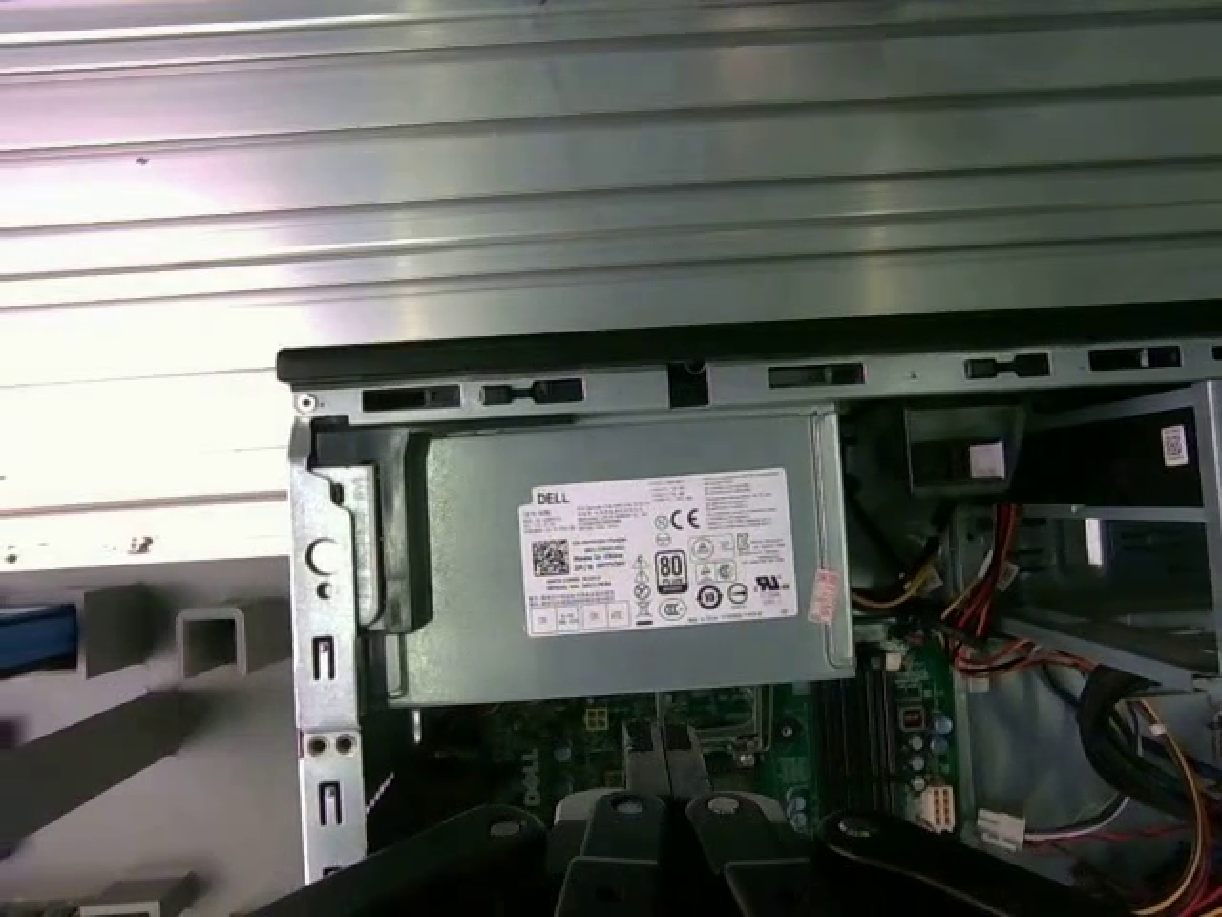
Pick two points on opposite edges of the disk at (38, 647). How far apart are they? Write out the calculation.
Physical size ≈ 2.6 cm
Endpoints: (35, 608), (41, 671)
Size in pixels = √((41 − 35)² + (671 − 608)²) = 63 px
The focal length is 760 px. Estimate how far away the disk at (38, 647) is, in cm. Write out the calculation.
Depth = focal length × physical size ÷ size in pixels = 760 × 2.6 ÷ 63 = 31.4 cm
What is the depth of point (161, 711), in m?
0.35
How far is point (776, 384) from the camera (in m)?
0.21
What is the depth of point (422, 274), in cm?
38.0
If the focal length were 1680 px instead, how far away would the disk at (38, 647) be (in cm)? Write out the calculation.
Depth = focal length × physical size ÷ size in pixels = 1680 × 2.6 ÷ 63 = 69.3 cm
